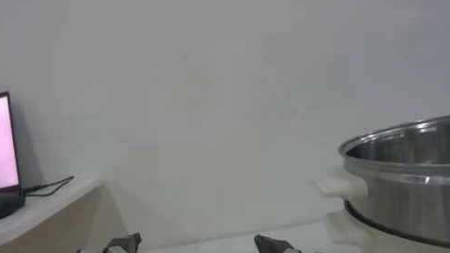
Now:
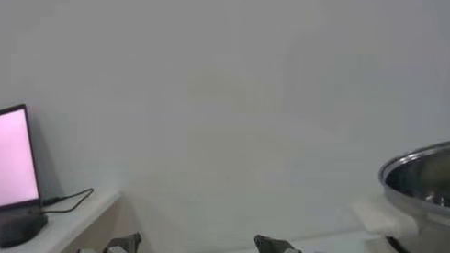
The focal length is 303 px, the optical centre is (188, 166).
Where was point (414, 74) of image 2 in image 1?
[381, 67]
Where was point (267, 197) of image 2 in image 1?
[244, 185]
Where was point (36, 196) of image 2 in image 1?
[16, 182]
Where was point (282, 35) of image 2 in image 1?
[257, 28]
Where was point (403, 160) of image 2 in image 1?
[364, 139]
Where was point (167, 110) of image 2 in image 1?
[148, 100]
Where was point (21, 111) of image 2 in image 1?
[4, 99]
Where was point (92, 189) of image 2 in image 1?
[72, 177]
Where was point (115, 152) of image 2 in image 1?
[96, 140]
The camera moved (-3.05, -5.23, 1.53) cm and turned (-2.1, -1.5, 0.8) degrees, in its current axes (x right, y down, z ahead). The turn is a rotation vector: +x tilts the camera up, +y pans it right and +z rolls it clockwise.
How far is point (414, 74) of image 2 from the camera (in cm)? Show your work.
Same point in image 1: (381, 67)
Lens distortion: small
Corrected for the turn = (381, 67) rotated by (2.1, 1.5, -0.8) degrees = (393, 50)
Shift in y = 50 - 74 = -24 px
Pixels from centre = 50 - 166 = -116 px
Depth = (focal length * move down - pixels from centre * move ahead) / shift = (303 * (-5.23) - (-116) * 1.53) / (-24) = (-1584.69 - (-177.48)) / (-24) = -1407.21 / (-24) = 58.6 cm
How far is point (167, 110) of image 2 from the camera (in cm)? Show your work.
Same point in image 1: (148, 100)
Lens distortion: small
Corrected for the turn = (148, 100) rotated by (2.1, 1.5, -0.8) degrees = (155, 89)
Shift in y = 89 - 110 = -21 px
Pixels from centre = 89 - 166 = -77 px
Depth = (focal length * move down - pixels from centre * move ahead) / shift = (303 * (-5.23) - (-77) * 1.53) / (-21) = (-1584.69 - (-117.81)) / (-21) = -1466.88 / (-21) = 69.9 cm
